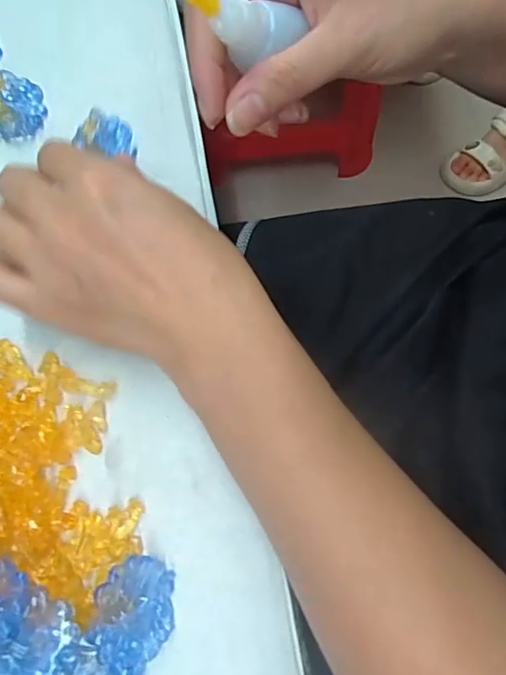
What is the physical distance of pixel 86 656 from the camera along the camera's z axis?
0.197 metres

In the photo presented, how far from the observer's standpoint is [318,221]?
390 millimetres

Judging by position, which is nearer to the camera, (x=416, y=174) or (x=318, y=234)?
(x=318, y=234)

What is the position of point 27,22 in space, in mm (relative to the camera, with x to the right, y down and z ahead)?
(-130, -181, 272)

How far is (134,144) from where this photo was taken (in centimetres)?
25.3

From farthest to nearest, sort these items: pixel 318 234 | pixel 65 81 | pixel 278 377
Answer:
pixel 318 234
pixel 65 81
pixel 278 377

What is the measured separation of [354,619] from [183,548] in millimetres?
74

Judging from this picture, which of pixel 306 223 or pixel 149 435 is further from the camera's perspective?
pixel 306 223

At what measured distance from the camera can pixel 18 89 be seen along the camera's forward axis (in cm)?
25.4

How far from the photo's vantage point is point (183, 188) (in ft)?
0.799

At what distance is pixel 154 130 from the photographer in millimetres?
252

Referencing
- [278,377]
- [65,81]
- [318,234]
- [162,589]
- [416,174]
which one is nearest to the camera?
[278,377]

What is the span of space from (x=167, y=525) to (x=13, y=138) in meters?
0.204

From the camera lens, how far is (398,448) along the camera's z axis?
0.310m

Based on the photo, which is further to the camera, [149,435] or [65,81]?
[65,81]

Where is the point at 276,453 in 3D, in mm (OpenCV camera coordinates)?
(8, 40, 181)

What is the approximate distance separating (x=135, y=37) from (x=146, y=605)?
0.912ft

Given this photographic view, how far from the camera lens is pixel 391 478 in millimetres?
192

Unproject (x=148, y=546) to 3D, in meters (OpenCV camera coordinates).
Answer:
(-0.043, 0.084, 0.216)

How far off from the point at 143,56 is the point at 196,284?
0.535ft

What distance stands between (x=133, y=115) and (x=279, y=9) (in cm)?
11.2

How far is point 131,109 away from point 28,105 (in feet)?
0.177

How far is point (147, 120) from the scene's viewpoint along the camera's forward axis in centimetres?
25.4
